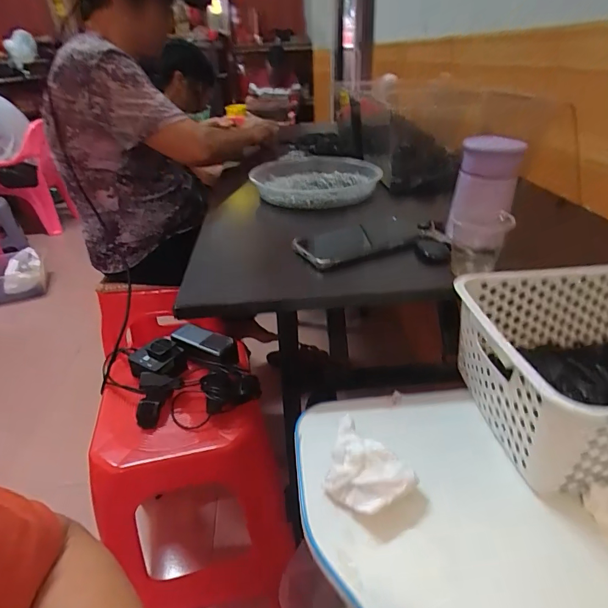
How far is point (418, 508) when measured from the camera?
0.339 metres

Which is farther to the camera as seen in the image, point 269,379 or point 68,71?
point 269,379

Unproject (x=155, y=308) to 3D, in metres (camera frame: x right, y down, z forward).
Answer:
(-0.404, 0.011, 1.118)

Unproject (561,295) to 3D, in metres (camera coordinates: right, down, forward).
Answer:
(0.292, -0.010, 0.467)

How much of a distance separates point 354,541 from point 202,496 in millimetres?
829

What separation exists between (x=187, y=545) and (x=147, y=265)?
69.4cm

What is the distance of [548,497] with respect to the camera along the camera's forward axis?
0.342 metres

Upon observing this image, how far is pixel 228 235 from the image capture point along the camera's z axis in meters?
0.654

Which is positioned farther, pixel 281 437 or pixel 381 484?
pixel 281 437

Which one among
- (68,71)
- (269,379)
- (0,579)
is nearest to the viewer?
(0,579)

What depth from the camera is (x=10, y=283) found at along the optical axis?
213.5 centimetres

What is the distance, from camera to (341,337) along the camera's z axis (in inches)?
64.30

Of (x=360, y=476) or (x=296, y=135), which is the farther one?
(x=296, y=135)

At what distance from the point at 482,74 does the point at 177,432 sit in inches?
41.02

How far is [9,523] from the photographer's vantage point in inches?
9.94

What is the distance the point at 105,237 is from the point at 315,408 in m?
0.779

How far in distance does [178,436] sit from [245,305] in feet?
1.076

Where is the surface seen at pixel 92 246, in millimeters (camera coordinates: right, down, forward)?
(-524, -142, 1017)

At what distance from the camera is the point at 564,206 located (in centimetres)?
67.5

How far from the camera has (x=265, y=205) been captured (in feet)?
2.407

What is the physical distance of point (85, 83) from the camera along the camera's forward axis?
92.7 centimetres

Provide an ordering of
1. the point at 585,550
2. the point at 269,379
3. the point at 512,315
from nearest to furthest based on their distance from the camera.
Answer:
the point at 585,550
the point at 512,315
the point at 269,379

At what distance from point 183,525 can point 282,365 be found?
0.674 m
